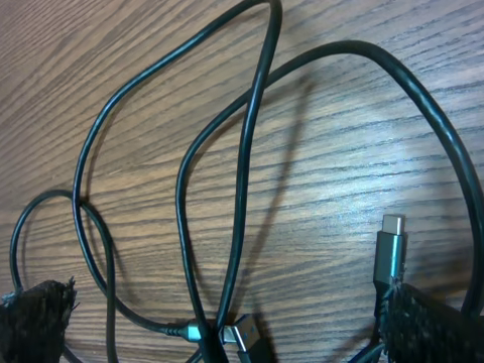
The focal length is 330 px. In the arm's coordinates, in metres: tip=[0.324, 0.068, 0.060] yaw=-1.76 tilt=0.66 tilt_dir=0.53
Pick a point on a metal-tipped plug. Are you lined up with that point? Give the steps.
Metal-tipped plug: pixel (390, 247)
Where the gripper would land if lowered vertically: (301, 259)
Gap right in the picture ≈ 0.040 m
Gap up in the picture ≈ 0.010 m
Picture right, in the arm's axes = (cos(yaw), sin(yaw)) = (cos(-1.76), sin(-1.76)) = (-0.188, -0.982)
Picture up, in the arm's axes = (-sin(yaw), cos(yaw)) = (0.982, -0.188)
Move = gap right × picture right + gap up × picture up = 0.040 × (-0.188, -0.982) + 0.010 × (0.982, -0.188) = (0.002, -0.041) m
Target = tip + move = (0.324, 0.068) + (0.002, -0.041) = (0.326, 0.027) m
Length of the move = √(0.002² + (-0.041)²) = 0.041 m
Lined up (within 0.02 m)? 0.041 ≥ 0.02, so no
